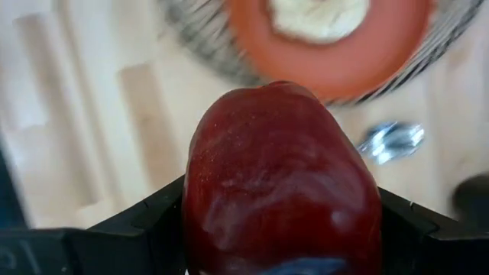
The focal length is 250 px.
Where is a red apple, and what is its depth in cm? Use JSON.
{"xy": [283, 176], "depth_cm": 6.4}
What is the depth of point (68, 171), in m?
0.286
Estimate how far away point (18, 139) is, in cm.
28.3
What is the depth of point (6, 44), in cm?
27.5
